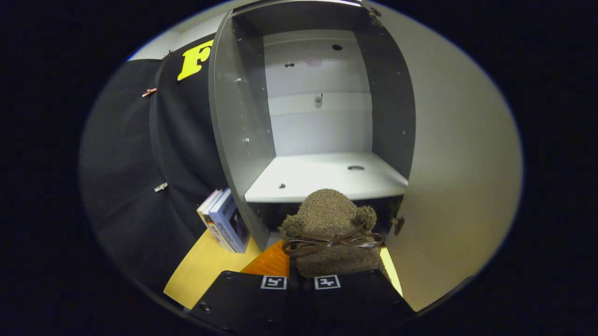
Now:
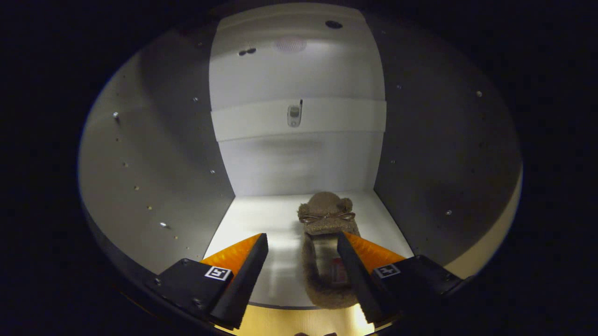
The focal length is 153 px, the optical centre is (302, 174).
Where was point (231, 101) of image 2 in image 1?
[280, 93]
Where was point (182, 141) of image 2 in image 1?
[257, 107]
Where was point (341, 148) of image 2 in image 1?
[346, 121]
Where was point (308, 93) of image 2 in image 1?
[325, 89]
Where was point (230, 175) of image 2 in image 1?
[275, 139]
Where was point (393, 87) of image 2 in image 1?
[373, 84]
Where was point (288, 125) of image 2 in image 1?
[315, 107]
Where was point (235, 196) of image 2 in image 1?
[276, 155]
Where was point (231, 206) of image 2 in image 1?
[272, 161]
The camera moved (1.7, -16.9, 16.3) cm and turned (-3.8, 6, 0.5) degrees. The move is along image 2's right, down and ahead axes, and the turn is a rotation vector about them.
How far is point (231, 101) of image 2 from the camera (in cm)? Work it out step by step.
Match in image 1: (280, 93)
Lens distortion: too large to triangulate
Depth ≈ 23.1 cm
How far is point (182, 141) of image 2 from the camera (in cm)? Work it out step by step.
Match in image 1: (257, 107)
Lens distortion: too large to triangulate
Depth ≈ 16.9 cm
